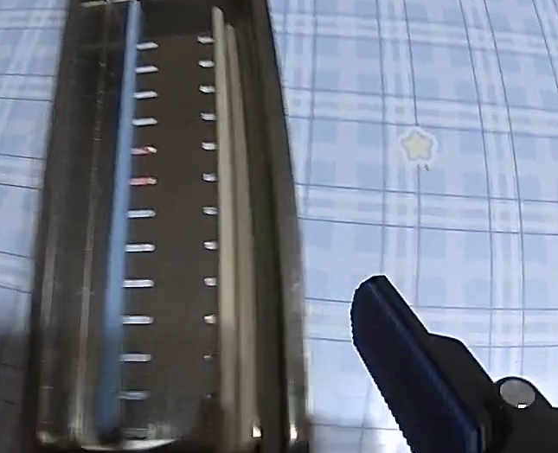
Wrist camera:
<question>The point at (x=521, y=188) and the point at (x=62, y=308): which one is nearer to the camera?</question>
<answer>the point at (x=62, y=308)</answer>
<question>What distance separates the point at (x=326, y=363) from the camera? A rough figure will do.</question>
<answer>approximately 8 inches</answer>
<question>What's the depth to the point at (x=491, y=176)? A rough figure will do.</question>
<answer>approximately 9 inches</answer>
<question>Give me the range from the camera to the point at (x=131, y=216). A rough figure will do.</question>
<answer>approximately 9 inches</answer>
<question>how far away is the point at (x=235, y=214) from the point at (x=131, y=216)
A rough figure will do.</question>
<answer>approximately 2 inches</answer>
